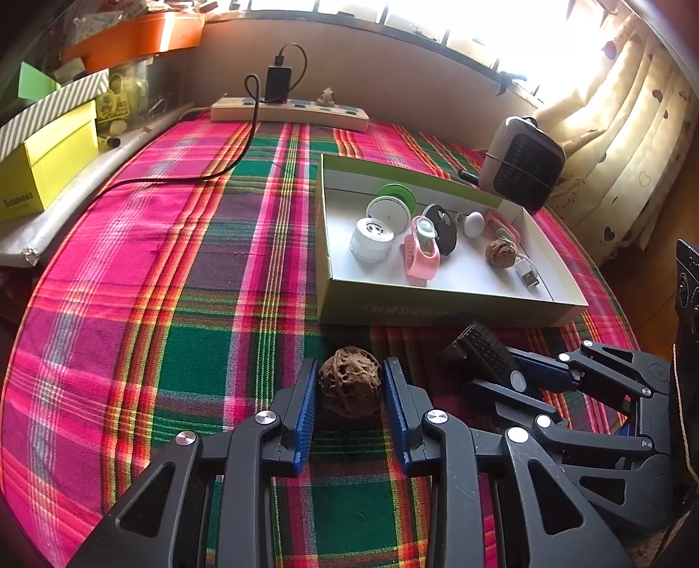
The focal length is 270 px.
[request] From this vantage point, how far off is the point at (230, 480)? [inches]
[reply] roughly 2.0 inches
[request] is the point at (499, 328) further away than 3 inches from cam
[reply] yes
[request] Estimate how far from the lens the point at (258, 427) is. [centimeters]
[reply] roughly 7.1 centimeters
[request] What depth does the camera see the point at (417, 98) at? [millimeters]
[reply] roughly 445 millimeters
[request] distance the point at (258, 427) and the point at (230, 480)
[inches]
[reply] roughly 0.9 inches
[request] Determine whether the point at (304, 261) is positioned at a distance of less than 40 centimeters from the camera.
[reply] yes
